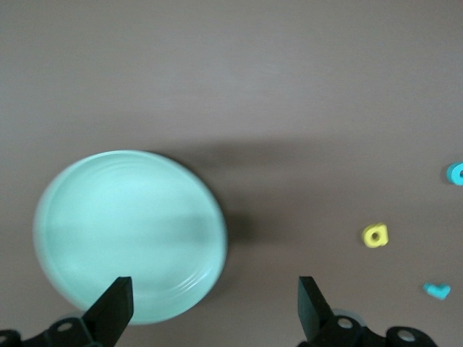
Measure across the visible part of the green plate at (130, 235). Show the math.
Physical size: about 22.5 cm
Opposite edges: (37, 209), (224, 262)
Apparent size = sqrt((224 - 37)^2 + (262 - 209)^2) = 194 px
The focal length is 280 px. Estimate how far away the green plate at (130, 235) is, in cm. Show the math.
Depth = focal length * physical size / apparent size = 280 * 22.5 / 194 = 32.5 cm
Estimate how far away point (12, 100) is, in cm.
29.7
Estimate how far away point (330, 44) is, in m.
0.287
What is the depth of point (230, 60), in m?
0.290
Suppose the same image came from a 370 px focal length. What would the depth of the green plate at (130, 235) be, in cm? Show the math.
Depth = focal length * physical size / apparent size = 370 * 22.5 / 194 = 42.9 cm
